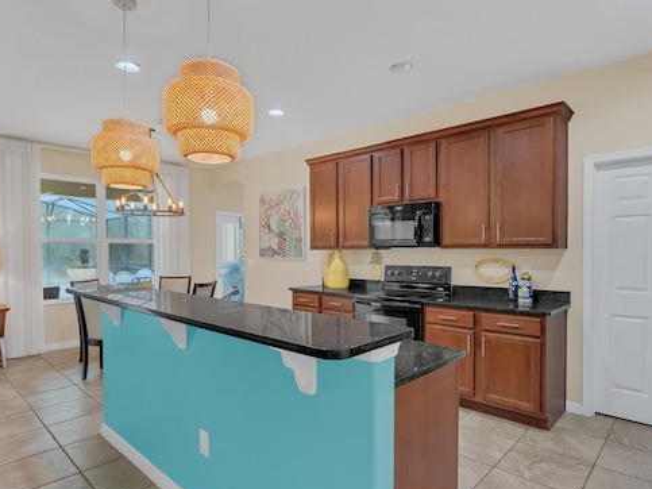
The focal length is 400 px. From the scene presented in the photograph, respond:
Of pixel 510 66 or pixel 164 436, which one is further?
pixel 510 66

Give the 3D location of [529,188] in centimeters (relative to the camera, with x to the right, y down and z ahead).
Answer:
(161, -44, 320)

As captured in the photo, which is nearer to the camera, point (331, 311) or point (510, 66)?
point (510, 66)

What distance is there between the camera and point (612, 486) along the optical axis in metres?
2.23

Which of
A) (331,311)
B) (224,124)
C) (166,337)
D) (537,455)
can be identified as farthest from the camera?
(331,311)

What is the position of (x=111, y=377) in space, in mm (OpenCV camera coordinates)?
(-1475, 917, 2732)

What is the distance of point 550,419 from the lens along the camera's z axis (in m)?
2.94

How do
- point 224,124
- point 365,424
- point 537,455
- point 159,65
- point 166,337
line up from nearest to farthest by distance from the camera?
point 365,424
point 224,124
point 166,337
point 537,455
point 159,65

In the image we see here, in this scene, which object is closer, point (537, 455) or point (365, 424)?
point (365, 424)

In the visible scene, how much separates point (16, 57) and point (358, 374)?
11.1 feet

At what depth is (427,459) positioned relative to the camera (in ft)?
4.96

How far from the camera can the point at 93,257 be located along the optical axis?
18.9 feet

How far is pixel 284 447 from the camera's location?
1.52 metres

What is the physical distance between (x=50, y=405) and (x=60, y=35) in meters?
2.91

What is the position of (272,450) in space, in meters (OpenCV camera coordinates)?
(-0.21, 0.82, 1.57)

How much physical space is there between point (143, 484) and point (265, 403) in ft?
4.16

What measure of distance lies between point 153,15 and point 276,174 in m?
3.31

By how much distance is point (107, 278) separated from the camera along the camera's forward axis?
19.2 ft

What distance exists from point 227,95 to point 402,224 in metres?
2.58

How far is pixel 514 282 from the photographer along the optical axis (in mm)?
3423

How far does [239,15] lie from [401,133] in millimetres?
2324

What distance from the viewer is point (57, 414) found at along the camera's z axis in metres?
3.23

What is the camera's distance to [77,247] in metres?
5.63
